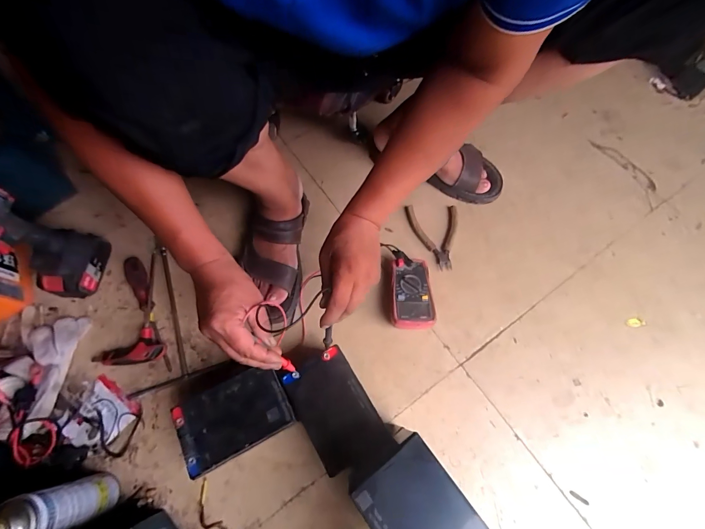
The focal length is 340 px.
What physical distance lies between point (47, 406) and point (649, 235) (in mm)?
1173

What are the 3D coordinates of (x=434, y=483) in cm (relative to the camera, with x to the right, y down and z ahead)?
(8.7, 23.3, 36.3)

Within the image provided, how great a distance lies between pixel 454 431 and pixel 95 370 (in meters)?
0.623

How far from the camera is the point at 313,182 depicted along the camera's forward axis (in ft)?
2.460

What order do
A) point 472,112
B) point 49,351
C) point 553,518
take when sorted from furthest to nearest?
point 49,351 > point 553,518 > point 472,112

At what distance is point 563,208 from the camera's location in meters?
0.715

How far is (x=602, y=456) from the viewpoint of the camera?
54.7cm

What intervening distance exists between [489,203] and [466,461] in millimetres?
493

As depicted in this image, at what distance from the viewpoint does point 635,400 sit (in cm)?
58.6

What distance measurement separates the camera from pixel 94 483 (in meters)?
0.483

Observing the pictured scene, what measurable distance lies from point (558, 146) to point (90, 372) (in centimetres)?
106.5

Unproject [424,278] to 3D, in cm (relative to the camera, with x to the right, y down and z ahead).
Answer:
(13.3, 2.6, 62.6)

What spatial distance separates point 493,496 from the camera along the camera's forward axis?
0.528m

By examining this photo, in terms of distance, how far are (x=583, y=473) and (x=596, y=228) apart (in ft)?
1.499

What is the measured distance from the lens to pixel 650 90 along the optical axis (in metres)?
0.882

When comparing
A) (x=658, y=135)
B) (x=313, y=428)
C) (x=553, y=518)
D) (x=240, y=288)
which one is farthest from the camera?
(x=658, y=135)

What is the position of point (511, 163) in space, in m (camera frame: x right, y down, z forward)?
(0.358, -0.228, 0.766)

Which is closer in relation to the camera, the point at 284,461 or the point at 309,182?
the point at 284,461

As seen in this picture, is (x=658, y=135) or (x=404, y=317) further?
(x=658, y=135)

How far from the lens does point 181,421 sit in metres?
0.471

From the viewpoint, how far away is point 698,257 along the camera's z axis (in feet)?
2.273

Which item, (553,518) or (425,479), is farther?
(553,518)

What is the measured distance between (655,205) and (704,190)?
12.9cm
